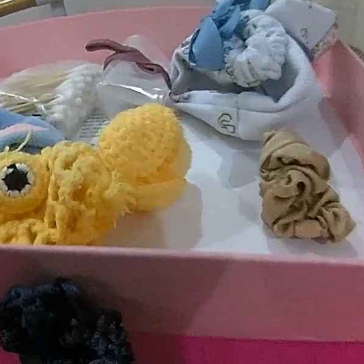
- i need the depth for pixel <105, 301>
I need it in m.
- approx. 0.112 m
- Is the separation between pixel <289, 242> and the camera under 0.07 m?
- no
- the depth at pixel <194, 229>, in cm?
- approx. 16.3 cm
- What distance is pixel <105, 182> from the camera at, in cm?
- approx. 13.5 cm
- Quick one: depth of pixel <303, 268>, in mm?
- approx. 97 mm
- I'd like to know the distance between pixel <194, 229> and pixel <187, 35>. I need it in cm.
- approx. 18.4 cm
